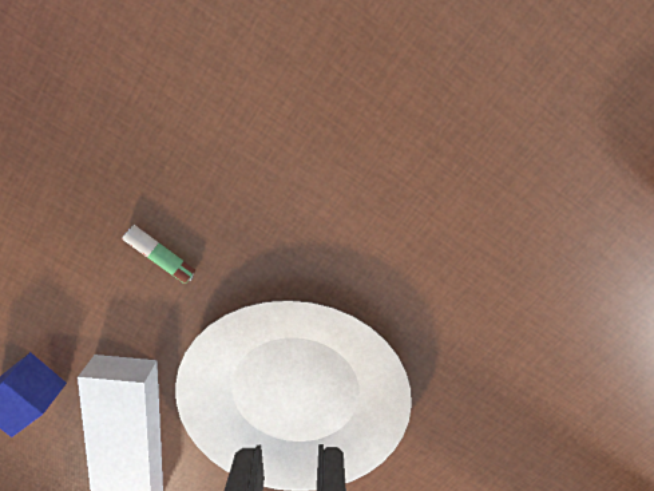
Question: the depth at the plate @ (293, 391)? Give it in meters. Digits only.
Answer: 0.372

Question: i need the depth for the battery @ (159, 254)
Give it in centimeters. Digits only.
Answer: 33.1

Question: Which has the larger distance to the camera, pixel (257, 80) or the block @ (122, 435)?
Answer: block @ (122, 435)

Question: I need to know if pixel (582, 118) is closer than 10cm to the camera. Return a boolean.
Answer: false

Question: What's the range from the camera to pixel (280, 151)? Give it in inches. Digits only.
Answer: 12.2

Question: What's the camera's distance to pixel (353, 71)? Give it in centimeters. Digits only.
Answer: 29.1

